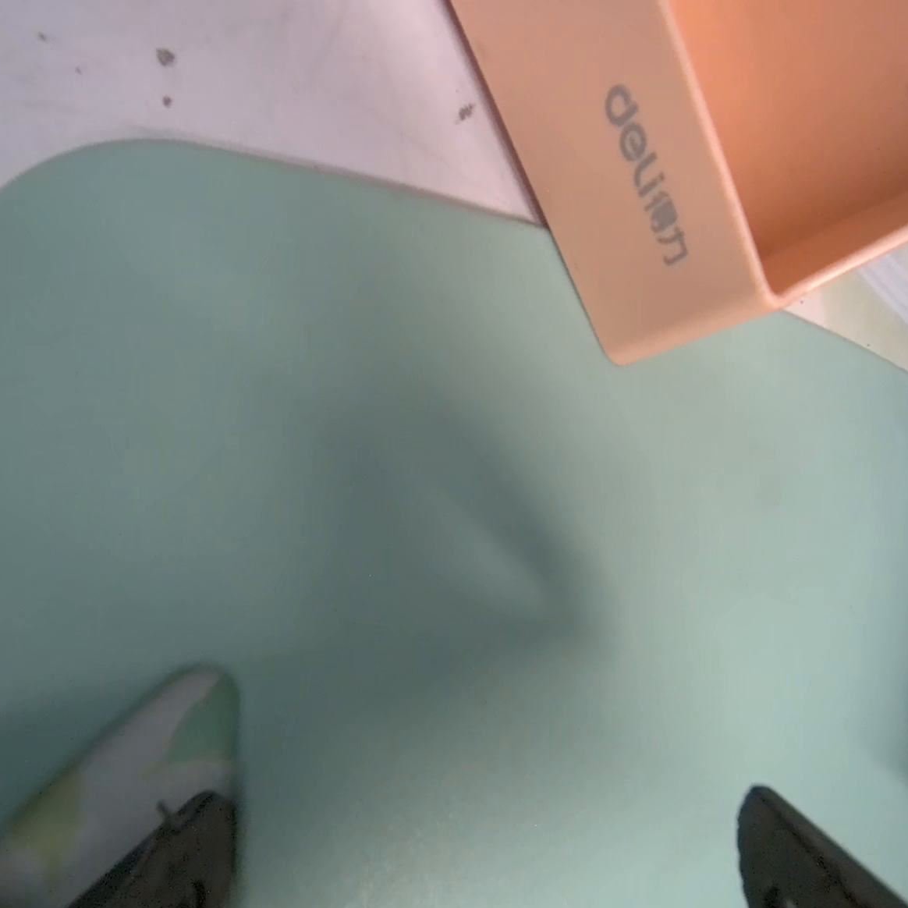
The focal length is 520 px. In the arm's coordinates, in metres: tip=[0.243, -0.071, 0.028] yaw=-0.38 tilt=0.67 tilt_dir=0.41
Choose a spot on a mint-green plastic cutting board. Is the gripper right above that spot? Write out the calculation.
Mint-green plastic cutting board: at (273, 437)
Spot straight below the gripper: (443, 735)
Error right in the image ≈ -0.032 m
Error up in the image ≈ 0.059 m
Image right, in the arm's axes = (cos(yaw), sin(yaw)) = (cos(-0.38), sin(-0.38)) = (0.929, -0.371)
Image up, in the arm's axes = (-sin(yaw), cos(yaw)) = (0.371, 0.929)
Move = error right · image right + error up · image up = -0.032 · (0.929, -0.371) + 0.059 · (0.371, 0.929) = (-0.008, 0.067) m
New position = tip + move = (0.243, -0.071) + (-0.008, 0.067) = (0.235, -0.004) m
Length of the move = √((-0.008)² + 0.067²) = 0.067 m
Lined up (within 0.02 m)? 0.067 ≥ 0.02, so no
